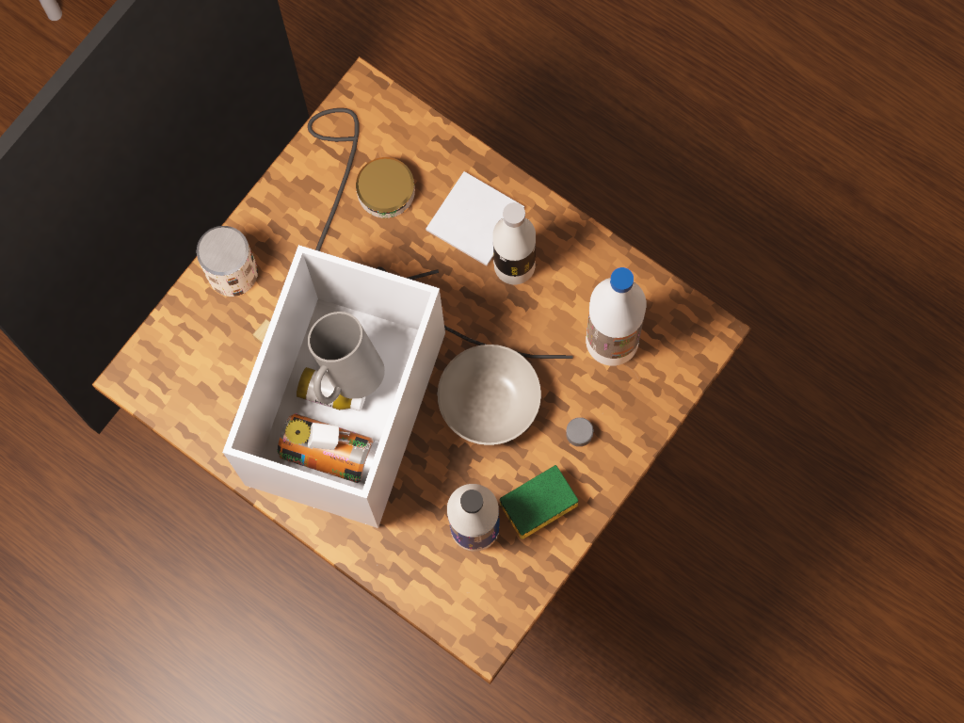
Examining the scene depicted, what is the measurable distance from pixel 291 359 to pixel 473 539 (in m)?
0.380

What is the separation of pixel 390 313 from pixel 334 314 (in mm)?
129

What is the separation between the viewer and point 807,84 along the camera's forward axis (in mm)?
3803

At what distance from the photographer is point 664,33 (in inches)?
150.99

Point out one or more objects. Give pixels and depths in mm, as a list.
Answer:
- bottle (473, 517): 2693 mm
- can (385, 187): 2953 mm

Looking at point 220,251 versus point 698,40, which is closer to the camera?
point 220,251

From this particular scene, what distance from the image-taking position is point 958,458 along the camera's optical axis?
361.4cm

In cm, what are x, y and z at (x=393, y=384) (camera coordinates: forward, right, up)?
(291.0, -12.8, -3.3)

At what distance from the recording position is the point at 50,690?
3.540 meters

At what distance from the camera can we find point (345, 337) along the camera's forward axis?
2.844 m

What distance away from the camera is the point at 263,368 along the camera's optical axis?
2.715 metres

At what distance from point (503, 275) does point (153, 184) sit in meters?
0.600

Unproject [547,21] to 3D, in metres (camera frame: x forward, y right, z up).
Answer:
(3.846, 0.124, 0.645)

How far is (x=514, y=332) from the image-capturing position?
2929 mm

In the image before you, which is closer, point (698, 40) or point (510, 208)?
point (510, 208)

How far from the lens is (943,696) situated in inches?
138.08

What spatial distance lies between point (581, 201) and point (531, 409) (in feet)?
3.148

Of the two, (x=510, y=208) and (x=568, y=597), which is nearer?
(x=510, y=208)
